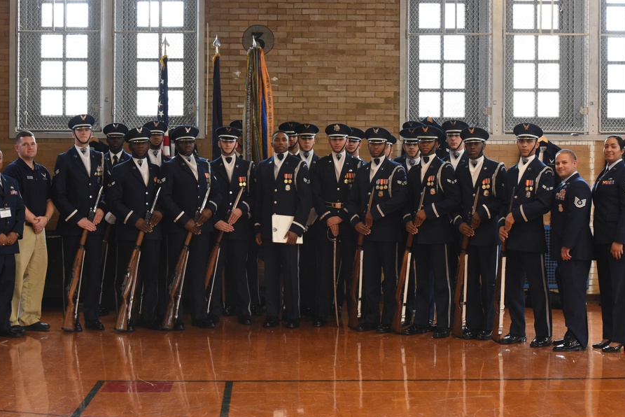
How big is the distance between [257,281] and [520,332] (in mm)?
2583

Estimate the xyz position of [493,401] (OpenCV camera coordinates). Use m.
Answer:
(1.02, 1.09, 4.30)

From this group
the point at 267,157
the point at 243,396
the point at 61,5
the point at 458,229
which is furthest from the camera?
the point at 61,5

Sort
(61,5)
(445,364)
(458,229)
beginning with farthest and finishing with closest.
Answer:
(61,5) → (458,229) → (445,364)

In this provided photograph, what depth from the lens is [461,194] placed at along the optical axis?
20.4 feet

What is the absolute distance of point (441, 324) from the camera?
6.23 meters

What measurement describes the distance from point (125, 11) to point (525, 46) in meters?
4.78

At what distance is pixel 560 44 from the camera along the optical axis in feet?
30.0

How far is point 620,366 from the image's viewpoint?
5.24m

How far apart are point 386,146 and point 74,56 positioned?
4236 mm

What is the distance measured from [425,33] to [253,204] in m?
3.59

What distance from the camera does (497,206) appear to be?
238 inches

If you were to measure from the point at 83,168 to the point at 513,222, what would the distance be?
3574 mm

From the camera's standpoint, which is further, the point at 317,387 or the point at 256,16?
the point at 256,16

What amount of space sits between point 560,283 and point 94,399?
3.77 meters

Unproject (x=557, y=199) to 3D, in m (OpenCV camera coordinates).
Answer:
(1.84, -0.07, 5.75)

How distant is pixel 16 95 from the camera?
28.8ft

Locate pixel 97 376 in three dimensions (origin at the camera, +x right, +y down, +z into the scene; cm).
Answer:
(-136, 107, 482)

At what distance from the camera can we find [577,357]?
216 inches

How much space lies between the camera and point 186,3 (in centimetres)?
900

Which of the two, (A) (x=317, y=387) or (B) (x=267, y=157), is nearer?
(A) (x=317, y=387)

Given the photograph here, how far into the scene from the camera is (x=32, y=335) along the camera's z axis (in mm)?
6270

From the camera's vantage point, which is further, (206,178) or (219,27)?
(219,27)
